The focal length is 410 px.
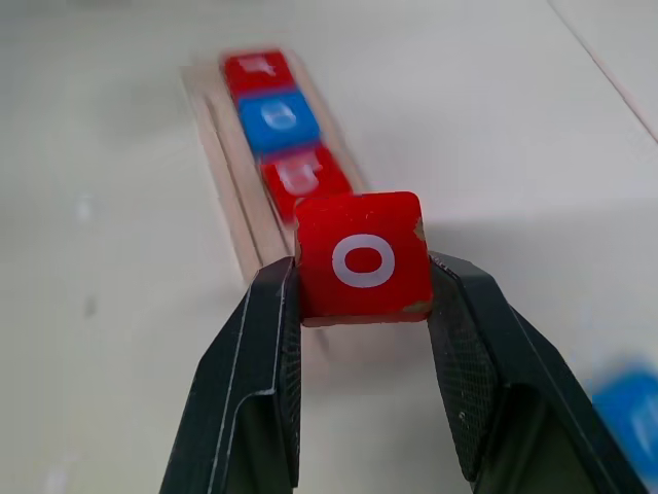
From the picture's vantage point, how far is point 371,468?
0.078 metres

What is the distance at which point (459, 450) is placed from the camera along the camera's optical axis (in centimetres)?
7.3

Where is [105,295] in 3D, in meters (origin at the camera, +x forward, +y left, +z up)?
(0.145, 0.078, -0.018)

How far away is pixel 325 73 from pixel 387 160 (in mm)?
62

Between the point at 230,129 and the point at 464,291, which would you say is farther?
the point at 230,129

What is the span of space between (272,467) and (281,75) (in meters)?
0.181

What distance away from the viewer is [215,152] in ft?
0.588

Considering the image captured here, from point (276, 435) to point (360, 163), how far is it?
0.142 meters

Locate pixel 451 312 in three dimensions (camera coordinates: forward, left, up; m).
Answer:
(0.077, -0.024, -0.012)

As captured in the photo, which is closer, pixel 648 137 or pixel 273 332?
pixel 273 332

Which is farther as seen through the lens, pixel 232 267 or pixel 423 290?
pixel 232 267

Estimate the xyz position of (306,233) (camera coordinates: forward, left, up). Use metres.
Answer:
(0.096, 0.004, 0.003)

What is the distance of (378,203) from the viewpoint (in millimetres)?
97

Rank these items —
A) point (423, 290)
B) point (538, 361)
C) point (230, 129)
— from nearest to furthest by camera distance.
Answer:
point (538, 361) < point (423, 290) < point (230, 129)

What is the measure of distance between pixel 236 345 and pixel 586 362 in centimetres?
13.2

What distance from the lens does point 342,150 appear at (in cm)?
18.6

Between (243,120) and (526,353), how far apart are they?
157 millimetres

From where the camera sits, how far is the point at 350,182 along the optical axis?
17.5cm

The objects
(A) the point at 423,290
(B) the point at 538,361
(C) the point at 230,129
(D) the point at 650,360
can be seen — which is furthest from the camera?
(C) the point at 230,129

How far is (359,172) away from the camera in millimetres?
182

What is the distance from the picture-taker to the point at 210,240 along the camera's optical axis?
15.8 cm

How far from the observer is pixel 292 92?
19.3 centimetres

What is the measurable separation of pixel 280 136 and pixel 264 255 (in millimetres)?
59
